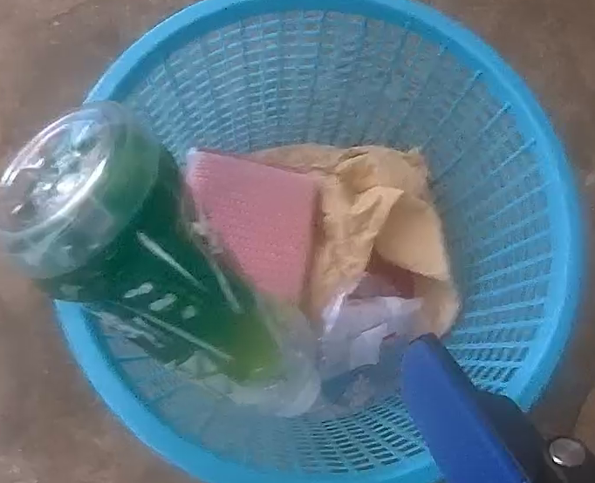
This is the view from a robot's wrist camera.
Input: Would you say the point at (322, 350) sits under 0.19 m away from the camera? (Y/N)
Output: N.
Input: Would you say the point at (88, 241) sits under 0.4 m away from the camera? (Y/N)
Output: Y.
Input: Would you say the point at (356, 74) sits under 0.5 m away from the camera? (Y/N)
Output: Y.
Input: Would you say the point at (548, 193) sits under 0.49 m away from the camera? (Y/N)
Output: Y.
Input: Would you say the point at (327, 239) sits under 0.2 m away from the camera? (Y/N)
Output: N.
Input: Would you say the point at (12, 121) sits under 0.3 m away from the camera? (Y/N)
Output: N.
